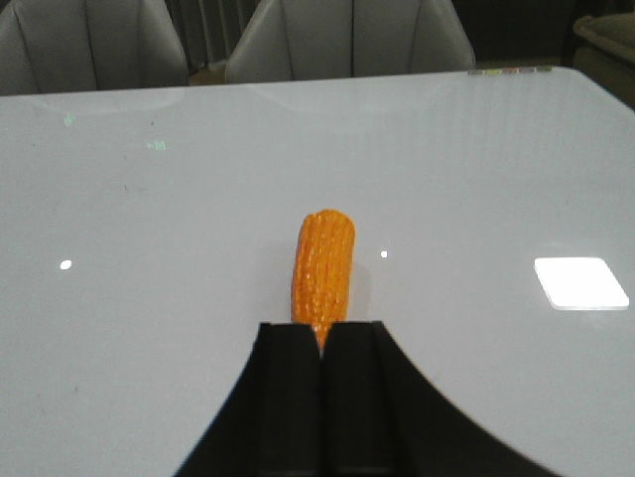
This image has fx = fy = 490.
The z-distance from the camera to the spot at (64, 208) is 0.52 m.
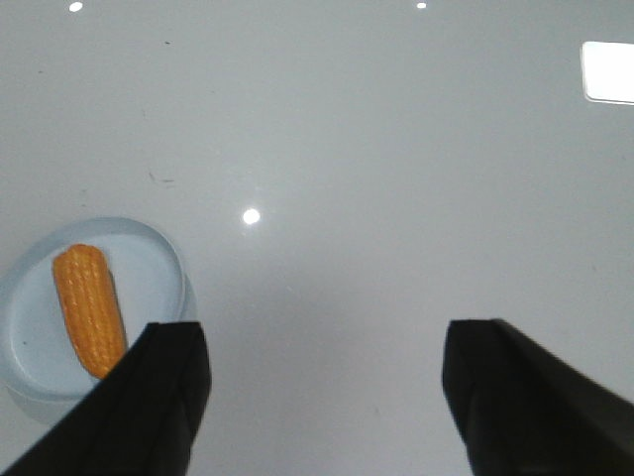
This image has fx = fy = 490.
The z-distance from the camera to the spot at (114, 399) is 0.09 m.
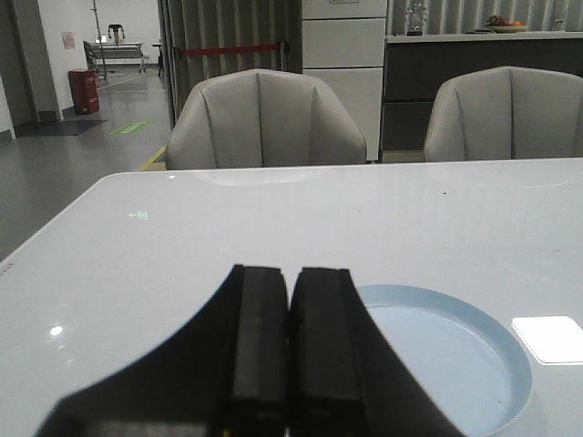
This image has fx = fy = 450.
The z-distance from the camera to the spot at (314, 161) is 1.14 m.
